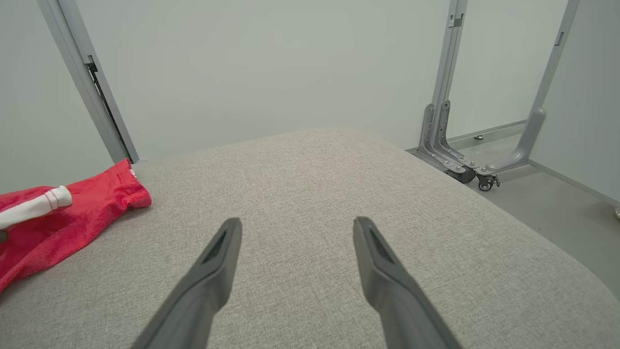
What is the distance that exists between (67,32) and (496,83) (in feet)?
4.415

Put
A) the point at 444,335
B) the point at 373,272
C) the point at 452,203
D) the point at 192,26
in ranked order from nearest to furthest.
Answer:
the point at 444,335, the point at 373,272, the point at 452,203, the point at 192,26

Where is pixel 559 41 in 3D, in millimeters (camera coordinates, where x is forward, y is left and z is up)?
(807, -683, 365)

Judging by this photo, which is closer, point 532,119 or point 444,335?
point 444,335

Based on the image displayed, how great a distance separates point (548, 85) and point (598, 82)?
0.442ft

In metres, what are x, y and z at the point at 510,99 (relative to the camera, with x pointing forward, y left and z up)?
(1.189, -0.807, 0.303)

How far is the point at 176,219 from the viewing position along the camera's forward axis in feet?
0.918

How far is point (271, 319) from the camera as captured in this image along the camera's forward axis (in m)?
0.184

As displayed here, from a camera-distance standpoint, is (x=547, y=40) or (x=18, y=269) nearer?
(x=18, y=269)

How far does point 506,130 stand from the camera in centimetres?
126.4

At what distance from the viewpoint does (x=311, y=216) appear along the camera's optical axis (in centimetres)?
28.3

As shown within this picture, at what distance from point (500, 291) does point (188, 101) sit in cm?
76.1

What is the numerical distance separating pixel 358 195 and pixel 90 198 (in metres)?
0.290

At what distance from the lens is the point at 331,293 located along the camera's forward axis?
203mm

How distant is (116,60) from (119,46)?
33 millimetres

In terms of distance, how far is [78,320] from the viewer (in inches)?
7.03

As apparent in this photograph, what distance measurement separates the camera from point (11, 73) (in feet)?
1.854

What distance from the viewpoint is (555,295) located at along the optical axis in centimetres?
20.6

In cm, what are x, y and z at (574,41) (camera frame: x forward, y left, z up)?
(77.6, -69.8, 35.1)

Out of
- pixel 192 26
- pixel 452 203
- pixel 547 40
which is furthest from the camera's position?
pixel 547 40

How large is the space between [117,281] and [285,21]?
72.9 centimetres

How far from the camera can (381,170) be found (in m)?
0.372

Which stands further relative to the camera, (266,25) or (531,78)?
(531,78)
